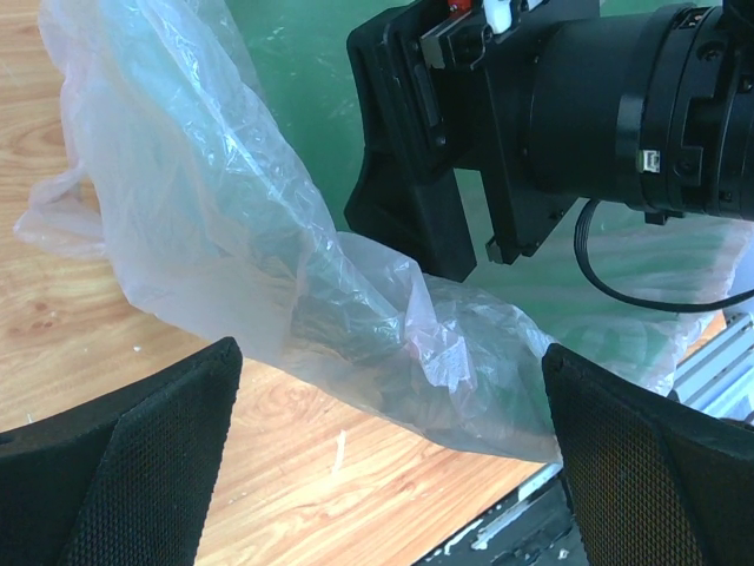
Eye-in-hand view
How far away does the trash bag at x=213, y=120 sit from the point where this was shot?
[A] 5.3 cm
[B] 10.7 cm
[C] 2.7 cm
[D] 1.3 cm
B
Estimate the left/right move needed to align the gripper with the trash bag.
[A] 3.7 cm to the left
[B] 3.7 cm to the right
A
